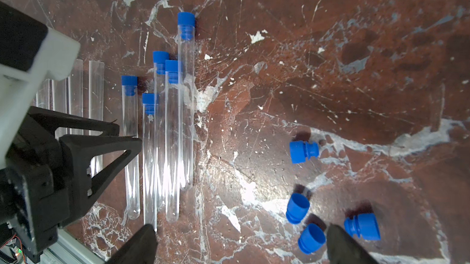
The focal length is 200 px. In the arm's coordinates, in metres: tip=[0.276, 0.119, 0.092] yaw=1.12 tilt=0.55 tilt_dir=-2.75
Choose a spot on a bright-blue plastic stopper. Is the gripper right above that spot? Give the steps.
Bright-blue plastic stopper: at (303, 150)
Where the gripper would land: (282, 170)
Gap right in the picture ≈ 0.018 m
Gap up in the picture ≈ 0.022 m
Picture right, in the arm's axes = (cos(yaw), sin(yaw)) = (cos(1.12), sin(1.12)) = (0.436, 0.900)
Picture up, in the arm's axes = (-sin(yaw), cos(yaw)) = (-0.900, 0.436)
Move = gap right × picture right + gap up × picture up = 0.018 × (0.436, 0.900) + 0.022 × (-0.900, 0.436) = (-0.012, 0.026) m
New position = tip + move = (0.276, 0.119) + (-0.012, 0.026) = (0.264, 0.145) m
Length of the move = √((-0.012)² + 0.026²) = 0.029 m
Lined up (within 0.02 m)? 0.029 ≥ 0.02, so no
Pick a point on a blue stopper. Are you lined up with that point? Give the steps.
Blue stopper: at (360, 224)
Where the gripper would land: (282, 170)
Gap right in the picture ≈ 0.057 m
Gap up in the picture ≈ -0.022 m
Picture right, in the arm's axes = (cos(yaw), sin(yaw)) = (cos(1.12), sin(1.12)) = (0.436, 0.900)
Picture up, in the arm's axes = (-sin(yaw), cos(yaw)) = (-0.900, 0.436)
Move = gap right × picture right + gap up × picture up = 0.057 × (0.436, 0.900) + (-0.022) × (-0.900, 0.436) = (0.045, 0.042) m
New position = tip + move = (0.276, 0.119) + (0.045, 0.042) = (0.321, 0.161) m
Length of the move = √(0.045² + 0.042²) = 0.062 m
Lined up (within 0.02 m)? 0.062 ≥ 0.02, so no
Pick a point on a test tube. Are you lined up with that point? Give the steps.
Test tube: at (186, 20)
Where the gripper would land: (282, 170)
Gap right in the picture ≈ -0.086 m
Gap up in the picture ≈ 0.121 m
Picture right, in the arm's axes = (cos(yaw), sin(yaw)) = (cos(1.12), sin(1.12)) = (0.436, 0.900)
Picture up, in the arm's axes = (-sin(yaw), cos(yaw)) = (-0.900, 0.436)
Move = gap right × picture right + gap up × picture up = -0.086 × (0.436, 0.900) + 0.121 × (-0.900, 0.436) = (-0.146, -0.025) m
New position = tip + move = (0.276, 0.119) + (-0.146, -0.025) = (0.130, 0.094) m
Length of the move = √((-0.146)² + (-0.025)²) = 0.148 m
Lined up (within 0.02 m)? 0.148 ≥ 0.02, so no
